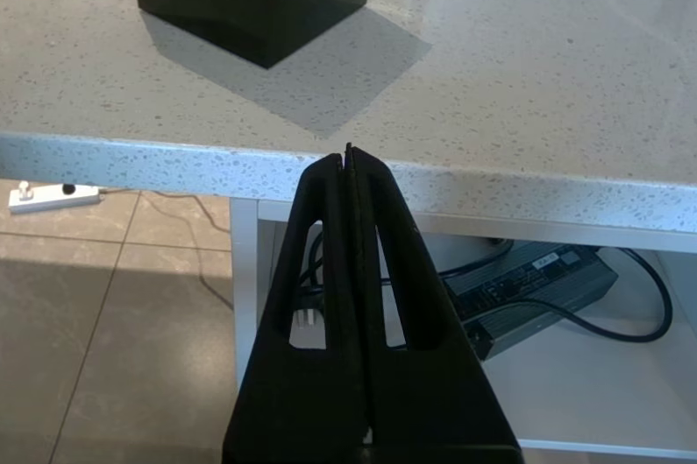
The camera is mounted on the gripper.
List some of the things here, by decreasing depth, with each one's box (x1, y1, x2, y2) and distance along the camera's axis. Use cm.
1. white power strip: [9, 181, 100, 214]; 136.2 cm
2. black power adapter: [445, 243, 618, 360]; 69.2 cm

